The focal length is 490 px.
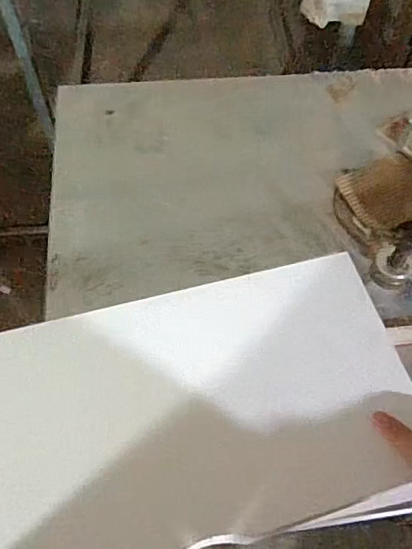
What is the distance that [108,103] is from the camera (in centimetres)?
98.1

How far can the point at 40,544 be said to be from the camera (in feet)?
1.77

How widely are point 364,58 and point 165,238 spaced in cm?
187.8

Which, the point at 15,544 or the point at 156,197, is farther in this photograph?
the point at 156,197

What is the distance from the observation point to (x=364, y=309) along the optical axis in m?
0.65

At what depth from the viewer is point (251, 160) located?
90.8 centimetres

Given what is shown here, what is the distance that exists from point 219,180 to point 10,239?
1.08 m

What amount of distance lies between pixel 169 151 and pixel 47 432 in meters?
0.55

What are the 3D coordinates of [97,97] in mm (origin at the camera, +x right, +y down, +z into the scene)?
(-216, -353, 987)

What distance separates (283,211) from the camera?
33.25 inches

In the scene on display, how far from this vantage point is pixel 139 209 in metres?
0.85

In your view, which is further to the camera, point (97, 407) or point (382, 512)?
point (97, 407)

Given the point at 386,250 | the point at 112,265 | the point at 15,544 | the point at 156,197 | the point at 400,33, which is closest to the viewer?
the point at 15,544

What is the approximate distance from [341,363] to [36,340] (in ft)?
1.26

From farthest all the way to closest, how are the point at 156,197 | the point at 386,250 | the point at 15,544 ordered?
the point at 156,197 → the point at 386,250 → the point at 15,544

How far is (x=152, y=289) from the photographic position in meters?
0.75

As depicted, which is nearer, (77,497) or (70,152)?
(77,497)

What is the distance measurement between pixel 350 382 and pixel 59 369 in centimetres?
36.1

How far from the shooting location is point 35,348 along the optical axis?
61.7 centimetres

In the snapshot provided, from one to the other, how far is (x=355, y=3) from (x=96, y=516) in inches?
55.20

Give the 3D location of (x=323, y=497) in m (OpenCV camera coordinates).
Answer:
(0.137, 0.259, 0.576)

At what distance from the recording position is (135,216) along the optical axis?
2.762 ft

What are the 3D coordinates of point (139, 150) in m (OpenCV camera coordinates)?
(-0.122, -0.231, 0.920)
